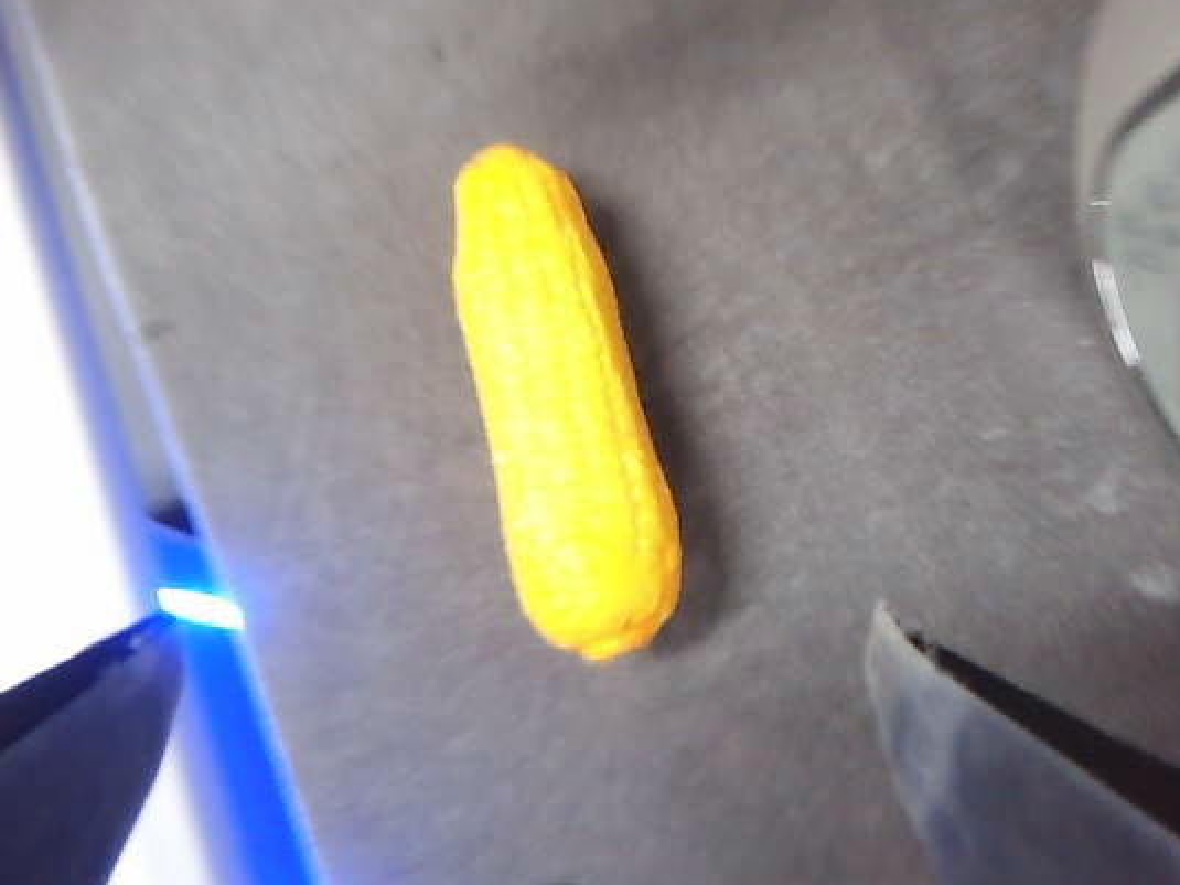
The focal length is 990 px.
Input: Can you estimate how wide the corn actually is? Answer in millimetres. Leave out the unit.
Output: 39
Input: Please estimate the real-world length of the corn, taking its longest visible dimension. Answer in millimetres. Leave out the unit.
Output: 130
